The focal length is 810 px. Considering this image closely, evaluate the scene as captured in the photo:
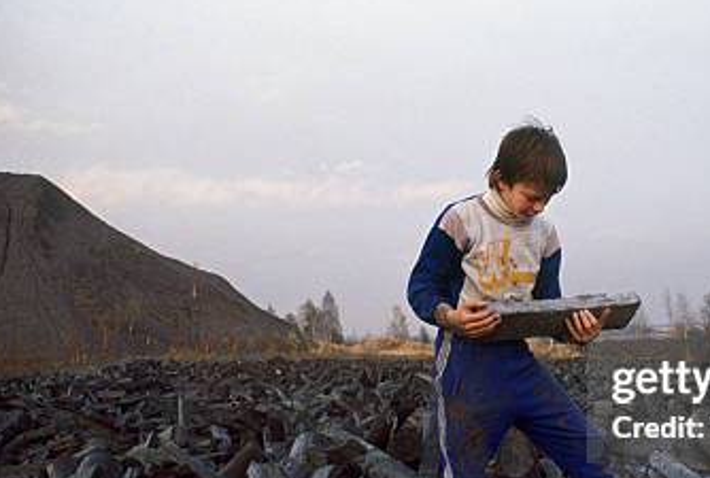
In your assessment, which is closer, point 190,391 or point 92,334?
point 190,391

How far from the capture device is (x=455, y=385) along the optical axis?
12.2 feet

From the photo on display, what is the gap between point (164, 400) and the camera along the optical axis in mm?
12066

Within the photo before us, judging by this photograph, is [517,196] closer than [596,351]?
Yes

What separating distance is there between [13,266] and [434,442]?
5453 centimetres

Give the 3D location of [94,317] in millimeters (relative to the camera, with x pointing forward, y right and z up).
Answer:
(53594, -15994, -4958)

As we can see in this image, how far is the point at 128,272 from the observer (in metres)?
59.5

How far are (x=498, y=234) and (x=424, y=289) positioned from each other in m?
0.44

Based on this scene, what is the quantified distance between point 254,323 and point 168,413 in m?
51.1

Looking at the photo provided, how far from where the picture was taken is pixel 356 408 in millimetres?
9596

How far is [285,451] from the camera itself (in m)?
6.76

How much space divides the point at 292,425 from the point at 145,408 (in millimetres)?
3578

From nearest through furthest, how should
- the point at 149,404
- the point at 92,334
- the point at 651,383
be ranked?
1. the point at 651,383
2. the point at 149,404
3. the point at 92,334

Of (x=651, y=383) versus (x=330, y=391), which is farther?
(x=330, y=391)

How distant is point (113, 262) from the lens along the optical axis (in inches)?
2339

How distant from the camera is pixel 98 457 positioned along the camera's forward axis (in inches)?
238

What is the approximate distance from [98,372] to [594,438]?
19.9 meters

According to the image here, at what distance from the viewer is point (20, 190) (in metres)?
61.5

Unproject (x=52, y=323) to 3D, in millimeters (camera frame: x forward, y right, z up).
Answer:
(51542, -17787, -5119)

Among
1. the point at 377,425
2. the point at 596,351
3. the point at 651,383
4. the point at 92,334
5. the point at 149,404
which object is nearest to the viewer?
the point at 377,425

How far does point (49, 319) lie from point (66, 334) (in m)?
1.64

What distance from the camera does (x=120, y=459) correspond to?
21.0 feet

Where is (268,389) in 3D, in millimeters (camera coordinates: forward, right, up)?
(13831, -1391, -2516)
